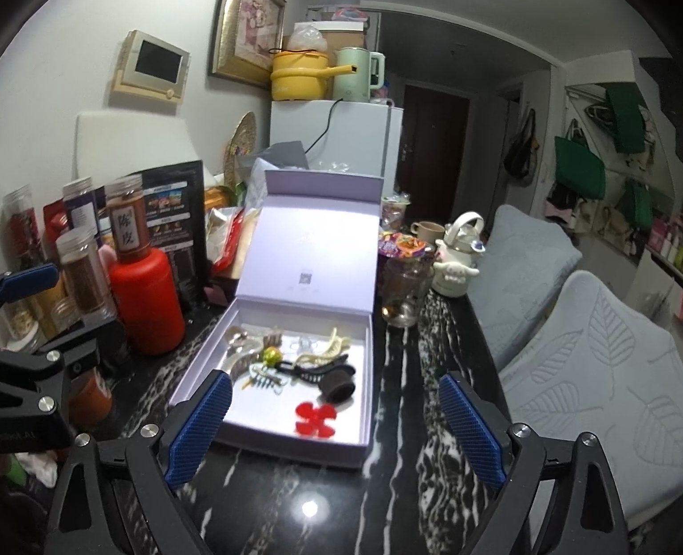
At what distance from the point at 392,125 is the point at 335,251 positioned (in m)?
0.71

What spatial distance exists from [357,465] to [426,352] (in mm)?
235

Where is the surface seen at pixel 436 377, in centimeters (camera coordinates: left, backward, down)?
(-14.7, -38.5, 15.3)

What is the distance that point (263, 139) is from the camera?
1.07 meters

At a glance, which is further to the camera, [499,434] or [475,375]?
[475,375]

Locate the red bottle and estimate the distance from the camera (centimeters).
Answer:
(146, 302), 31.2 centimeters

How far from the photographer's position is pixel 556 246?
58.1 centimetres

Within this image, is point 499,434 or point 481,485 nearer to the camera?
point 499,434

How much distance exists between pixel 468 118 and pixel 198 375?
401.0 cm

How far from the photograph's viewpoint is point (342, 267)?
0.45 metres

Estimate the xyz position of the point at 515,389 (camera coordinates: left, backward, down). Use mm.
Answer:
(-333, -412, 207)

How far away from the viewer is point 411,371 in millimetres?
393

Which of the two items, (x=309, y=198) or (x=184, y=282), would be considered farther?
(x=309, y=198)

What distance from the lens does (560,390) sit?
318mm

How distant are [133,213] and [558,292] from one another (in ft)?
2.79

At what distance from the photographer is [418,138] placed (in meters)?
3.31

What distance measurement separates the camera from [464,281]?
1.775ft

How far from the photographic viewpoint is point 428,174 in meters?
3.52
